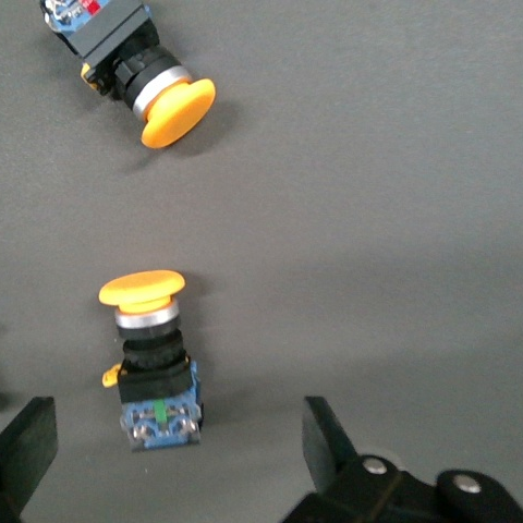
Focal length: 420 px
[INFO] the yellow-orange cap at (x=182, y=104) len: 37 millimetres
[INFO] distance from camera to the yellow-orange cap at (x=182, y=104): 168 millimetres
